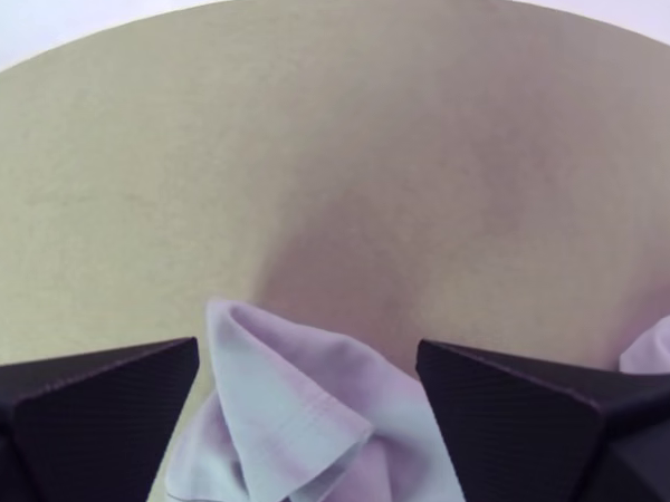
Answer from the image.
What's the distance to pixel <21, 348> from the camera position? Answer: about 163 millimetres
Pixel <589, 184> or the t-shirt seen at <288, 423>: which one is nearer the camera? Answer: the t-shirt seen at <288, 423>
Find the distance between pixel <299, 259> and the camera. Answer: about 185 millimetres
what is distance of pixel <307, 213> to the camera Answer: about 190 millimetres
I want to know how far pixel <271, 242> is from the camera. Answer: about 186 millimetres
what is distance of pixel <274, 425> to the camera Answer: about 114 millimetres
